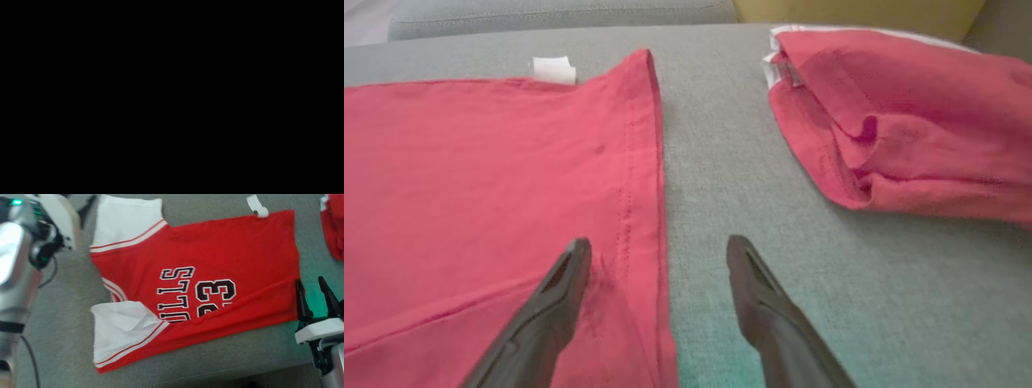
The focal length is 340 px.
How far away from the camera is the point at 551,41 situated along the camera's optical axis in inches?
11.18

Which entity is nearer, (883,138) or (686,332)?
(686,332)

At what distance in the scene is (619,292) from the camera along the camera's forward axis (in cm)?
11.8

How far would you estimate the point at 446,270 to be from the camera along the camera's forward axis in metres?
0.120

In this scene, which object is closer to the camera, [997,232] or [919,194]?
[919,194]

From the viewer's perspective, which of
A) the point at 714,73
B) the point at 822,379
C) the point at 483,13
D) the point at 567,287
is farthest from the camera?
the point at 483,13

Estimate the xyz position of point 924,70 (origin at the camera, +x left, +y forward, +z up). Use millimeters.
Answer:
(-101, 156, 53)

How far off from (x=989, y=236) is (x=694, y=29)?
276 millimetres

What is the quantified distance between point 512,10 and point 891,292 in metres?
0.557

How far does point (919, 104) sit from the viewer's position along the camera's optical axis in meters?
0.160

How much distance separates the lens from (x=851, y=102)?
0.591 ft

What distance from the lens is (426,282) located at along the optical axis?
116 millimetres

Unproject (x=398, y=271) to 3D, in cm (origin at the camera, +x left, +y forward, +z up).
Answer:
(11.3, 11.7, -3.0)

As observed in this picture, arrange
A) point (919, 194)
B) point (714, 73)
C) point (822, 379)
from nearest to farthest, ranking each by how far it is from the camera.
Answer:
point (822, 379) → point (919, 194) → point (714, 73)

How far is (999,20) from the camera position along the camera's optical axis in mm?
494

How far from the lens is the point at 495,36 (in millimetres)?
290

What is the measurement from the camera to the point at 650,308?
0.385 ft

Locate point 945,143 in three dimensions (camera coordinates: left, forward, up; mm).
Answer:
(-108, 152, 21)

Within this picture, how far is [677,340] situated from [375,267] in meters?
0.121

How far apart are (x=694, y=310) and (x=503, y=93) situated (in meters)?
0.174

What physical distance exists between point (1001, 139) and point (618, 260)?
0.527 feet

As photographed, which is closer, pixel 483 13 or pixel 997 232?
pixel 997 232

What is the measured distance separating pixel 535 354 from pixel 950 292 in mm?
157
